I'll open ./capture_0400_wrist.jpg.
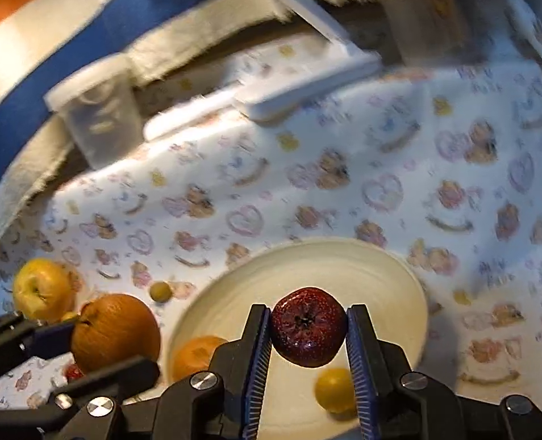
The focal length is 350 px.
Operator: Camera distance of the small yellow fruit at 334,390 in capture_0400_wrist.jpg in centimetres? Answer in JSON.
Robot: {"result_cm": 18.0}
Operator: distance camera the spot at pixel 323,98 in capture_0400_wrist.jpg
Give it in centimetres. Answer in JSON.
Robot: {"result_cm": 27.2}
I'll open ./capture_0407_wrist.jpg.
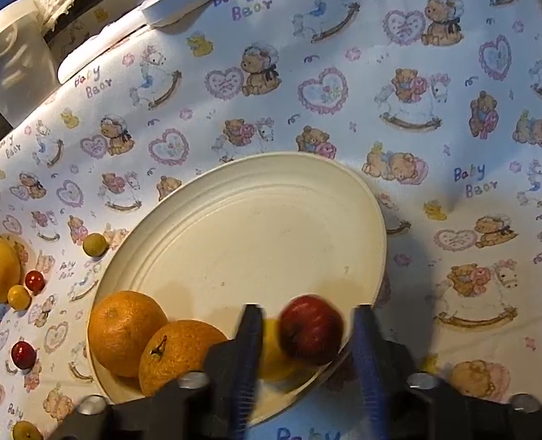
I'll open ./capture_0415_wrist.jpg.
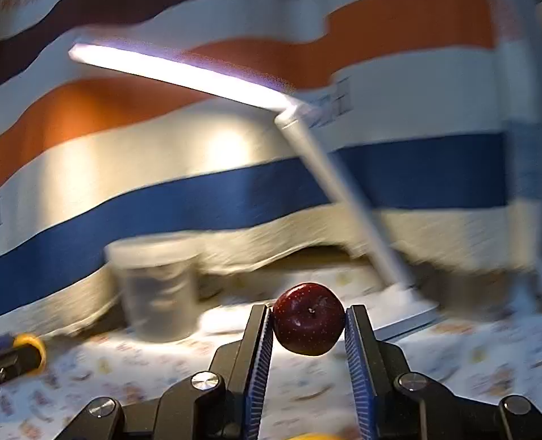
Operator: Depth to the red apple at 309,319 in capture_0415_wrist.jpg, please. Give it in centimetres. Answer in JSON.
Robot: {"result_cm": 11.3}
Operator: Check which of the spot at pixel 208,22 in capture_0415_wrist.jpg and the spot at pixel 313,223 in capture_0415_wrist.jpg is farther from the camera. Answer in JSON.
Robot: {"result": "spot at pixel 313,223 in capture_0415_wrist.jpg"}
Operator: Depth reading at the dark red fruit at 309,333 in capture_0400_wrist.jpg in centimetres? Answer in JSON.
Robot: {"result_cm": 11.3}
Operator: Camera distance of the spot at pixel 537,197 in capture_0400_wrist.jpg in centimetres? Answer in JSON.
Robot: {"result_cm": 24.9}
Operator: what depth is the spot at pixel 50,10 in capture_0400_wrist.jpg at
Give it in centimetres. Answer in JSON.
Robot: {"result_cm": 31.1}
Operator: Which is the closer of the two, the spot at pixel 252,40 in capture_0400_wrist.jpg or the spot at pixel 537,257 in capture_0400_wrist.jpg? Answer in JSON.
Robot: {"result": "spot at pixel 537,257 in capture_0400_wrist.jpg"}
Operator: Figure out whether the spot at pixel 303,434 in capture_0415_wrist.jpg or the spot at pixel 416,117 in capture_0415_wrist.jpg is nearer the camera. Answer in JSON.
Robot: {"result": "spot at pixel 416,117 in capture_0415_wrist.jpg"}
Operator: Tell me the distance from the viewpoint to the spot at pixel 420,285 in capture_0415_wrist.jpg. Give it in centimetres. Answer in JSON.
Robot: {"result_cm": 35.9}
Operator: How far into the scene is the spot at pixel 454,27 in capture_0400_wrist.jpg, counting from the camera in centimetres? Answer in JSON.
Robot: {"result_cm": 22.4}
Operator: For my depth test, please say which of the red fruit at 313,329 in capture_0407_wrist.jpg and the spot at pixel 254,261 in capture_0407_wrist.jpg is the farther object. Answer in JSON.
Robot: {"result": "spot at pixel 254,261 in capture_0407_wrist.jpg"}
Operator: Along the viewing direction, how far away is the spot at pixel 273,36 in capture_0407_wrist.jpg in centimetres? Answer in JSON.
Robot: {"result_cm": 21.4}
